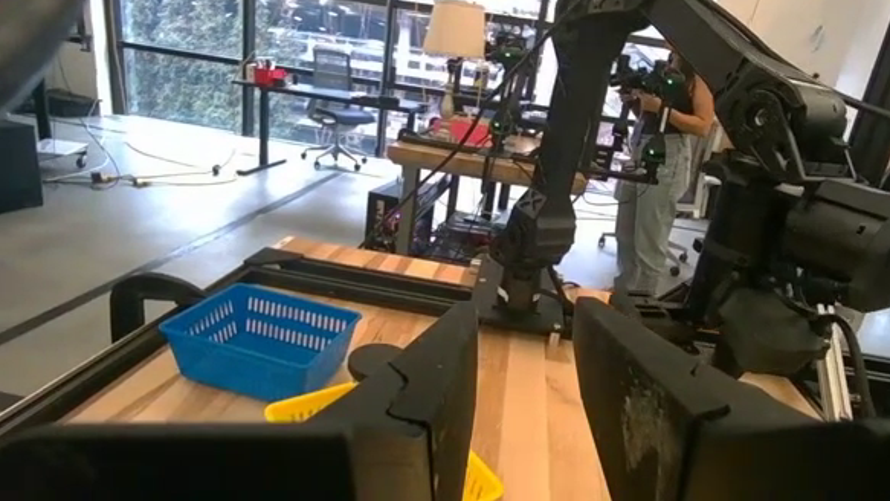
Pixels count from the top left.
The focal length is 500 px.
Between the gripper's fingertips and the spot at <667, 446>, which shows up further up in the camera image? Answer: The gripper's fingertips
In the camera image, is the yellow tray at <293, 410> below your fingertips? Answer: Yes
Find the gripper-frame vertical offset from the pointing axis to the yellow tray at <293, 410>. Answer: 199 mm down
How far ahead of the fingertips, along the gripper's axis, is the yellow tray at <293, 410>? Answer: 208 mm
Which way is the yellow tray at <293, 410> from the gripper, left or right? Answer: Left
